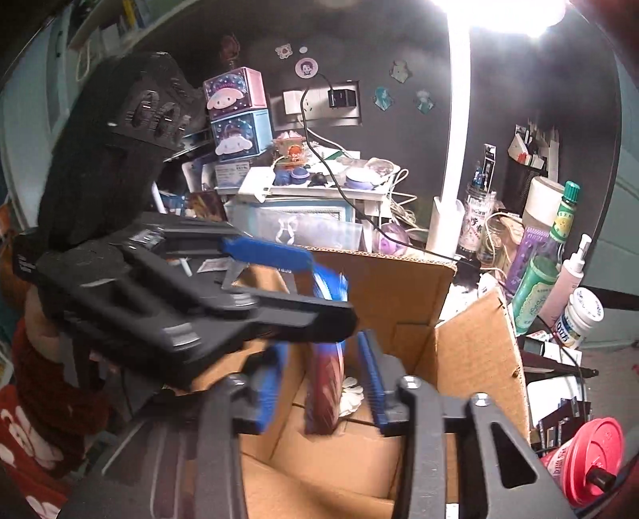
Prompt: For this image, determine the depth of the surface at column 380, row 227. Use a full sentence.
Response: The distance from the camera to the surface at column 380, row 227 is 0.39 m.

Prompt: Find which of the surface at column 414, row 138 and the surface at column 518, row 317 lies farther from the camera. Use a full sentence.
Response: Of the surface at column 414, row 138 and the surface at column 518, row 317, the one with the larger depth is the surface at column 414, row 138.

Prompt: How far does the surface at column 322, row 252 lie from the point of view of this shot? Use a full sentence.
Response: The estimated depth of the surface at column 322, row 252 from the camera is 0.19 m.

